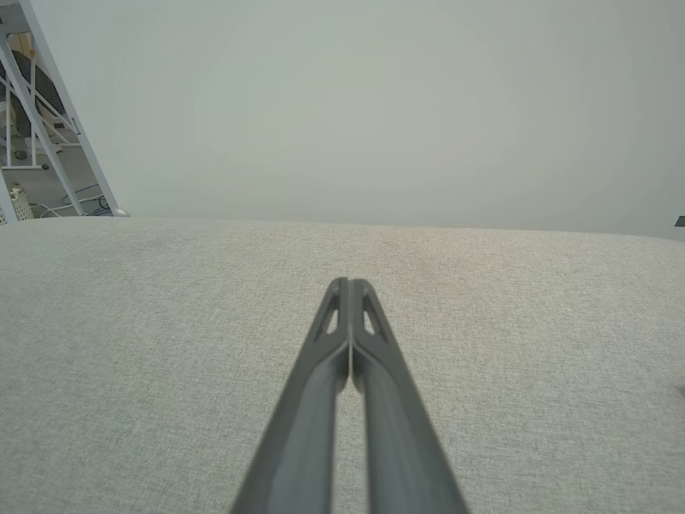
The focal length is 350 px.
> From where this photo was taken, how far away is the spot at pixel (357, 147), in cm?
about 60.6cm
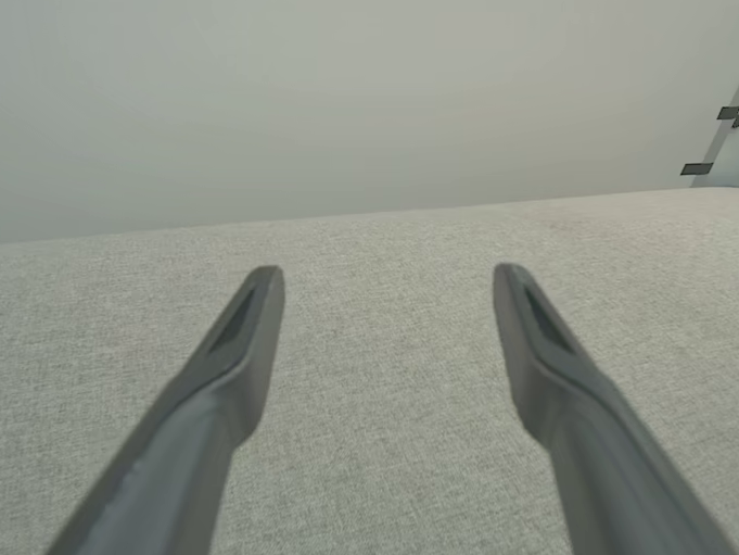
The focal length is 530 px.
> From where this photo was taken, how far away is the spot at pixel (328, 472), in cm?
about 20.8cm
